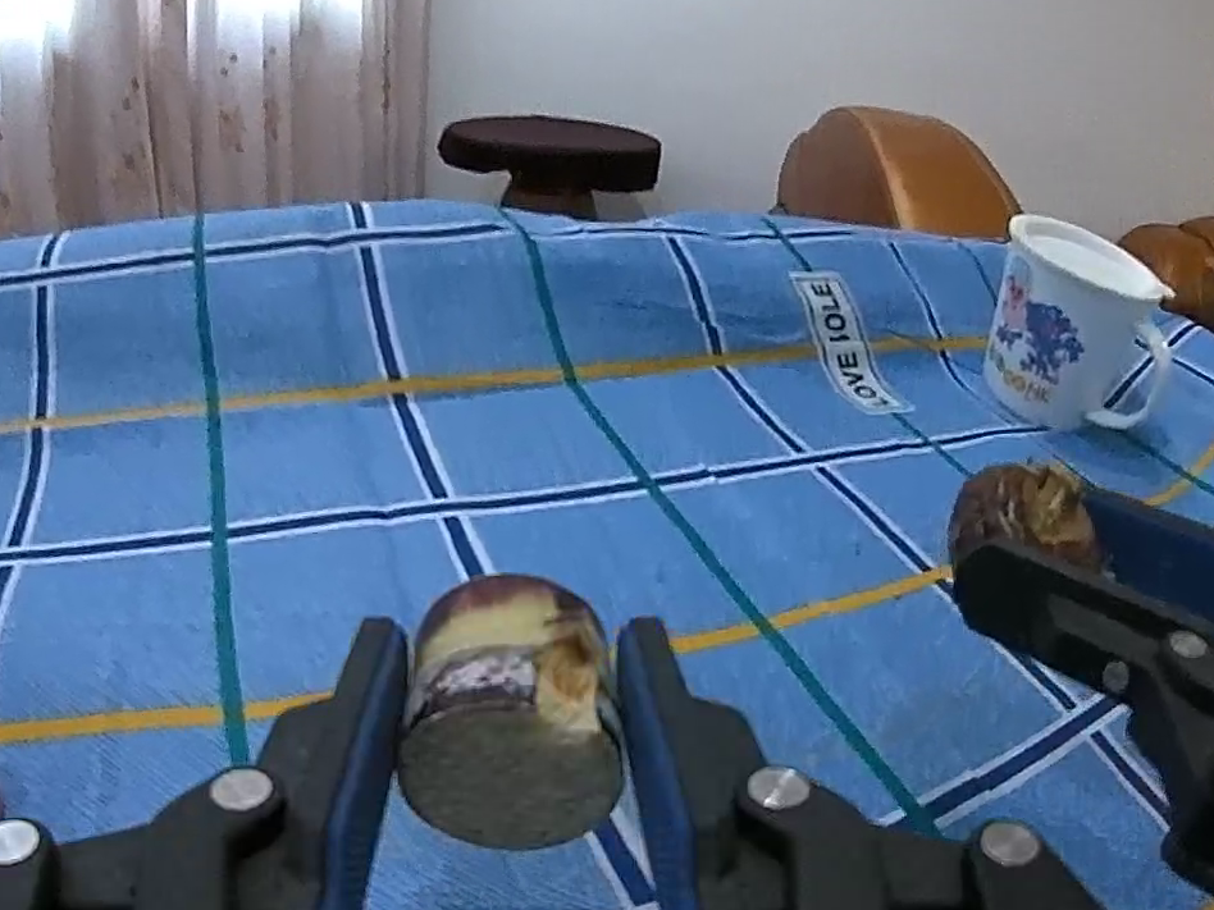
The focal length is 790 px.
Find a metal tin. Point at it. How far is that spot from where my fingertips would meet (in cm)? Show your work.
Where the fingertips would meet: pixel (507, 648), depth: about 13.1 cm
Metal tin: pixel (507, 755), depth: about 10.0 cm
Ahead = object depth - fingertip depth = 10.0 - 13.1 = -3.1 cm
Right of the fingertips: about 0.0 cm
Down from the fingertips: about 0.7 cm
Straight-line distance = sqrt(ahead^2 + right^2 + down^2) = sqrt((-3.1)^2 + 0.0^2 + 0.7^2) = 3.2 cm
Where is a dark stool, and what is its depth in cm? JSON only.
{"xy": [557, 160], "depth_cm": 191.4}
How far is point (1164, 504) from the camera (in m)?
0.296
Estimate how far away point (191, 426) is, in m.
0.299
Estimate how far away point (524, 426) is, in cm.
31.9
